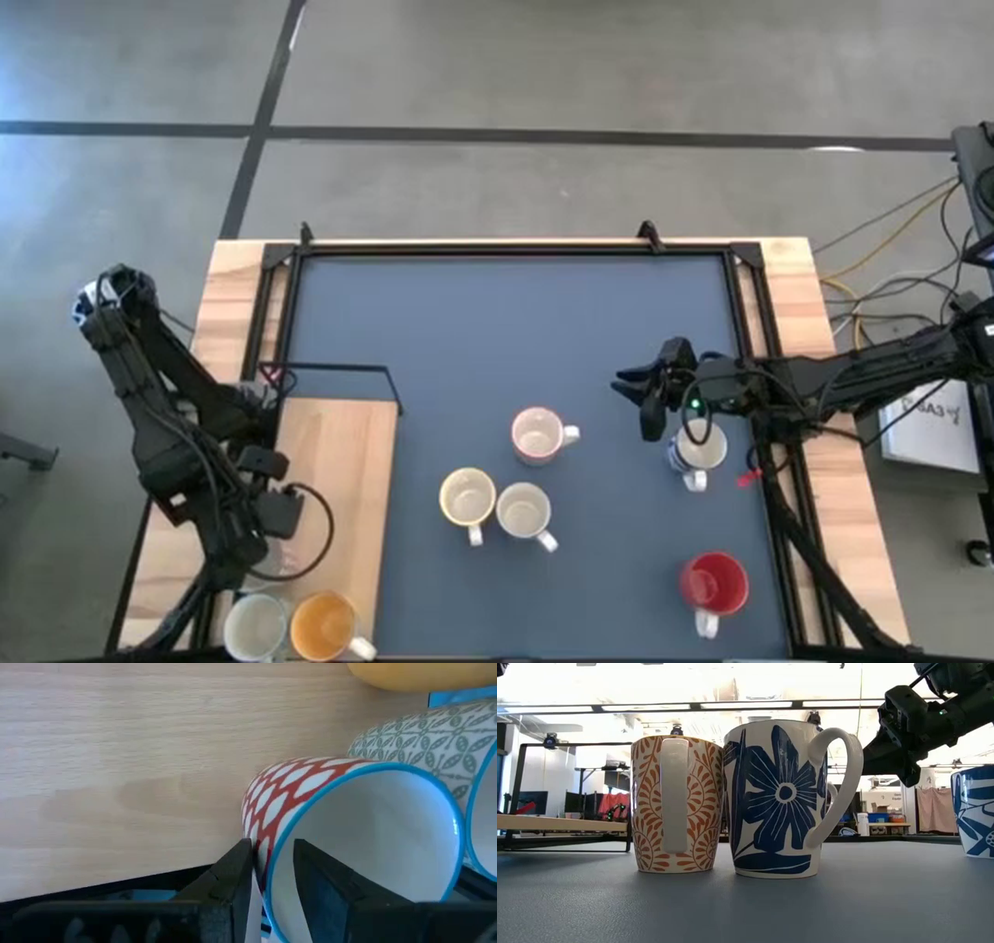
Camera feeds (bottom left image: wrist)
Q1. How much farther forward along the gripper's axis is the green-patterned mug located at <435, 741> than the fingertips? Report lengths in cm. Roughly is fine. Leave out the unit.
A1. 3

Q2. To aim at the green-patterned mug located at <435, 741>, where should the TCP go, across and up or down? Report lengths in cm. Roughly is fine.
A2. right by 8, up by 4

